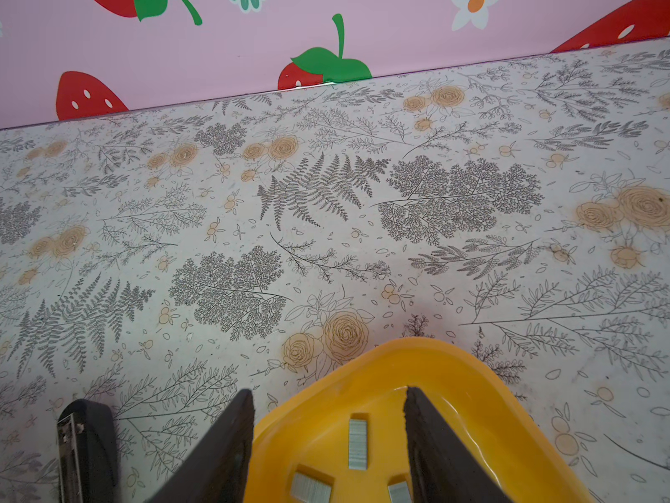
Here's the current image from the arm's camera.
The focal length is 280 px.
The range from the camera to the yellow tray at pixel (x=475, y=392) is 17 cm.
Between the surface at (x=164, y=149) and the surface at (x=492, y=190), the one closer to the camera is the surface at (x=492, y=190).
The 3D distance between the yellow tray at pixel (x=475, y=392) and the surface at (x=492, y=190) comes to 19 cm.
The camera is separated from the surface at (x=412, y=55) by 40 cm.
The surface at (x=412, y=55) lies at a distance from the staples at pixel (x=358, y=445) of about 45 cm.
Checking the staples at pixel (x=358, y=445) against the surface at (x=204, y=286), the farther from the camera turns out to be the surface at (x=204, y=286).
The surface at (x=46, y=444) has a depth from the camera of 24 cm.
Between the surface at (x=261, y=424) and the surface at (x=388, y=273), the one that lies farther from the camera is the surface at (x=388, y=273).
